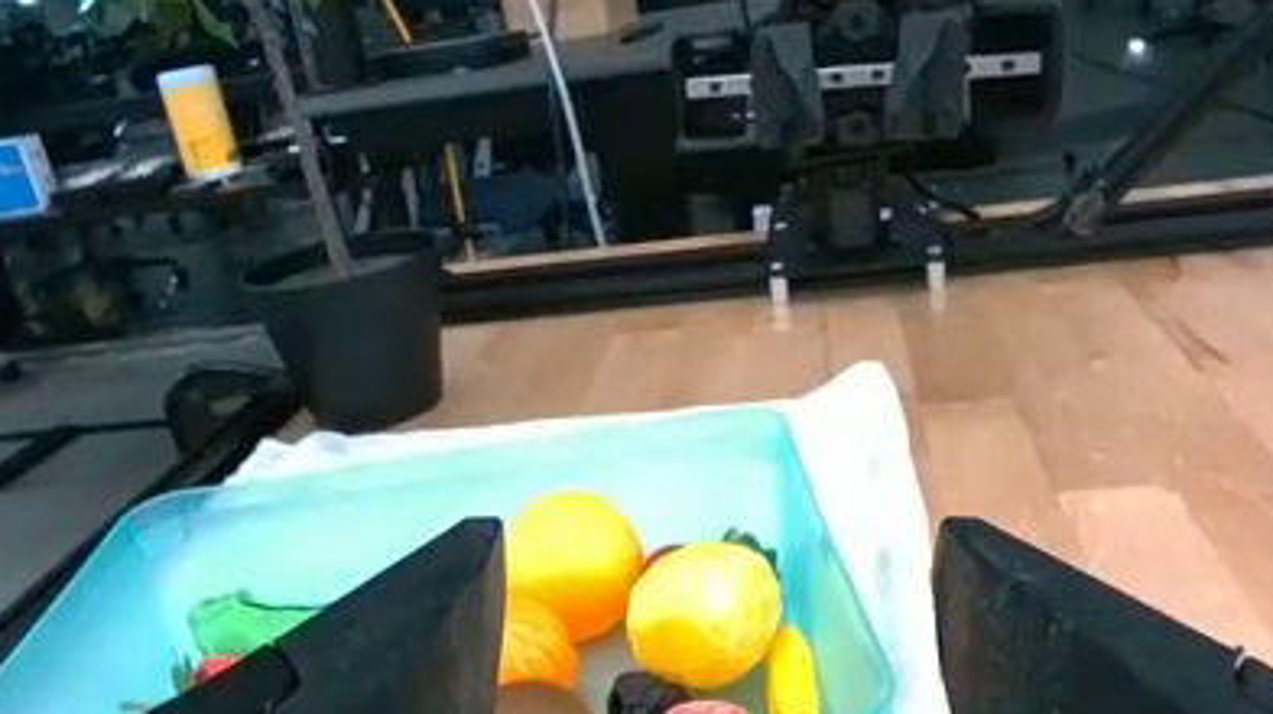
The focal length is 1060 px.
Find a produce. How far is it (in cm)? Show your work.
Location: (638, 605)
Opposite edges: (628, 616), (781, 616)
Size in the image = 781 - 628 = 153 px
Real size: about 4.9 cm
Distance = focal length * real size / size in the image = 1060 * 4.9 / 153 = 33.9 cm
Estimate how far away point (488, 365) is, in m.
0.706
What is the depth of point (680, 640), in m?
0.325
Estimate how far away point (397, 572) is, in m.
0.091
